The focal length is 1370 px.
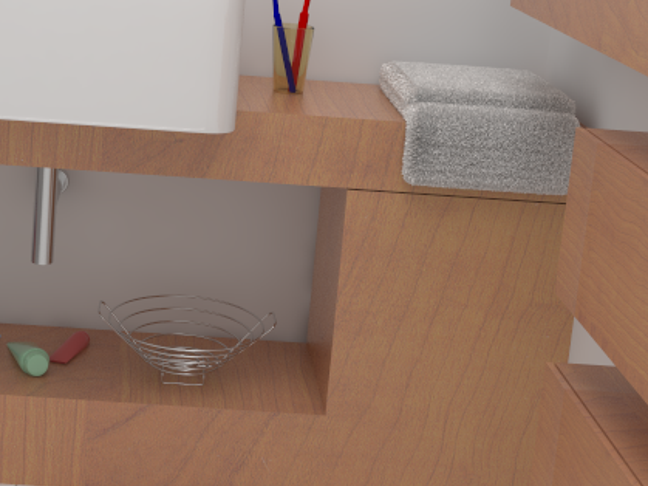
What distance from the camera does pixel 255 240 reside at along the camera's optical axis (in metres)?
2.75

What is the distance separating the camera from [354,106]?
2446 mm

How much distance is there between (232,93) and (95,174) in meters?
0.64

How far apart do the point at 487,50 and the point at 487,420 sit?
0.71m

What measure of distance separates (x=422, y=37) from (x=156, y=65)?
0.75 meters

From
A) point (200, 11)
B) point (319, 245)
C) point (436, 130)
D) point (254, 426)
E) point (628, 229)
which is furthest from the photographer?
point (319, 245)

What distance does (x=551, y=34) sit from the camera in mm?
2691

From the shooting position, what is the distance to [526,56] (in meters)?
2.70

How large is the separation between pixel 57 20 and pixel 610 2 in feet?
2.65

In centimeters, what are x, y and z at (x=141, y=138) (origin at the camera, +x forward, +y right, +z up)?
(231, -31, 18)

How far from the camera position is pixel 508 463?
8.37 feet

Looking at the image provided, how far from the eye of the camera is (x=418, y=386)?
8.17 feet

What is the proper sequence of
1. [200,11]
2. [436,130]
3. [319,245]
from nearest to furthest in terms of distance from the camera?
[200,11] → [436,130] → [319,245]

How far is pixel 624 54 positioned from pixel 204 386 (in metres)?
1.10

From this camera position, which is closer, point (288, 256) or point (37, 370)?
point (37, 370)

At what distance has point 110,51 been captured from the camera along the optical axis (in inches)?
81.5

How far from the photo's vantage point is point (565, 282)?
6.54ft

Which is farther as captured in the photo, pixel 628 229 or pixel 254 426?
pixel 254 426

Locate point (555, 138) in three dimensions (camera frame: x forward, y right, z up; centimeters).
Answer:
(235, 39, 18)

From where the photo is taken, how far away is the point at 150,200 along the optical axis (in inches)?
107

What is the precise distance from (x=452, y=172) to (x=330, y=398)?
0.46m

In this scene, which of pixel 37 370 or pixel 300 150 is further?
pixel 37 370

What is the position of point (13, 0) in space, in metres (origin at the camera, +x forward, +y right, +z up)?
(2.03, -0.47, 0.37)
